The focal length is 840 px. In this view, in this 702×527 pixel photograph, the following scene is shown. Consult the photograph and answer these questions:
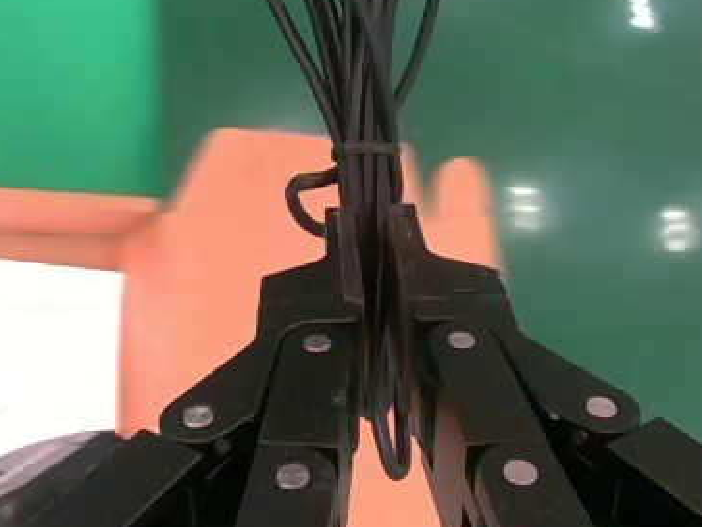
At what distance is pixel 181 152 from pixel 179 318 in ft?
0.45

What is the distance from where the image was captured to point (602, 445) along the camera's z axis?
0.10 m

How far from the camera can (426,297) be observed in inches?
5.01

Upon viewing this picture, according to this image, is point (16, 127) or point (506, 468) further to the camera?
point (16, 127)

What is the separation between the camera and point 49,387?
0.41 metres

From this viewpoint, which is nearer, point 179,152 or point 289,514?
point 289,514

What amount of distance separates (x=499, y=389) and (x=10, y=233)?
35.3 cm

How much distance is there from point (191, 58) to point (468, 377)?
453mm

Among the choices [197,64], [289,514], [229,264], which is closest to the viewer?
[289,514]

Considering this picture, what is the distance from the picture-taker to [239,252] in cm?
42.6

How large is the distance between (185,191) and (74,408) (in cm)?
12.1

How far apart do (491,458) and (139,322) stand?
354mm

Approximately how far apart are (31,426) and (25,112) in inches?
6.48

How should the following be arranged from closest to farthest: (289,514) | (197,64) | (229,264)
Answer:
(289,514) → (229,264) → (197,64)

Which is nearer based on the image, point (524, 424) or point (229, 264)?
point (524, 424)

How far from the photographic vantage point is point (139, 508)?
0.09m

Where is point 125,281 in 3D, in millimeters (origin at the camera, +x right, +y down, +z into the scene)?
(-117, 9, 434)

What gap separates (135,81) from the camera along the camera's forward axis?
489 millimetres

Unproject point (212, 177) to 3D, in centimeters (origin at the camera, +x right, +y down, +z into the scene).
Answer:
(-7.0, -4.3, 42.0)

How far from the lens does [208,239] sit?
1.367 feet

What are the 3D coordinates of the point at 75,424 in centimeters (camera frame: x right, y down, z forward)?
(-13.6, 7.9, 41.4)

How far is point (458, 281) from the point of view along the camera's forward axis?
13.2 centimetres

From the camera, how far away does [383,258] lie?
14.4 cm
